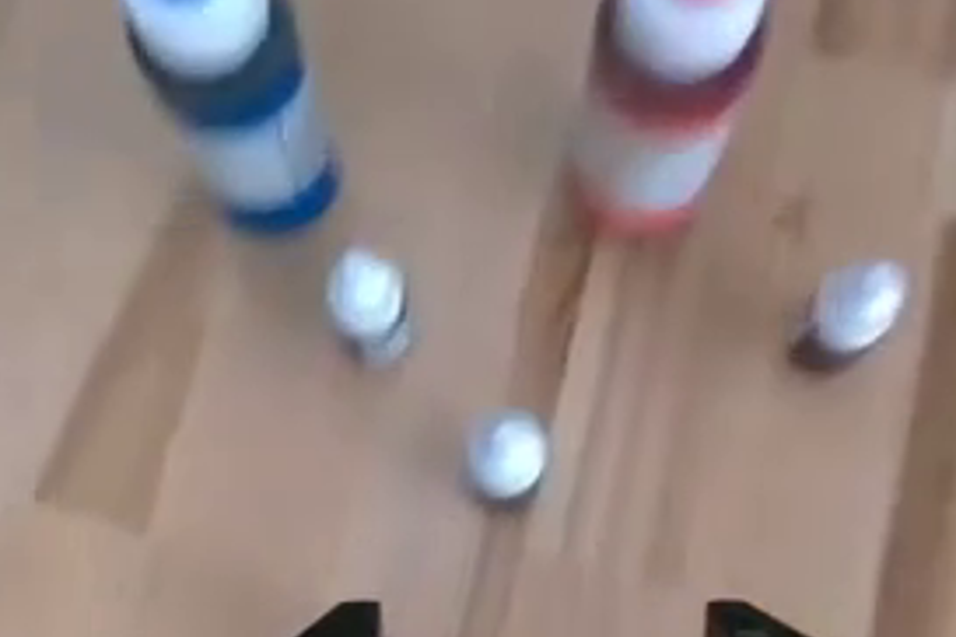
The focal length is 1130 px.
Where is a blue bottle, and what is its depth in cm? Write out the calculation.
Location: (211, 33)
Edges: (152, 82), (289, 3)
Size in the image = √((289 − 152)² + (82 − 3)²) = 158 px
Real size ≈ 3.2 cm
Distance from the camera = focal length × real size / size in the image = 1130 × 3.2 / 158 = 22.9 cm
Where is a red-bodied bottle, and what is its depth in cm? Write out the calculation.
Location: (681, 33)
Edges: (596, 28), (752, 80)
Size in the image = √((752 − 596)² + (80 − 28)²) = 164 px
Real size ≈ 3.3 cm
Distance from the camera = focal length × real size / size in the image = 1130 × 3.3 / 164 = 22.7 cm
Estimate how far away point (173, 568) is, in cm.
28.5
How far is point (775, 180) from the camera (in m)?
0.299
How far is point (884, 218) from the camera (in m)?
0.296
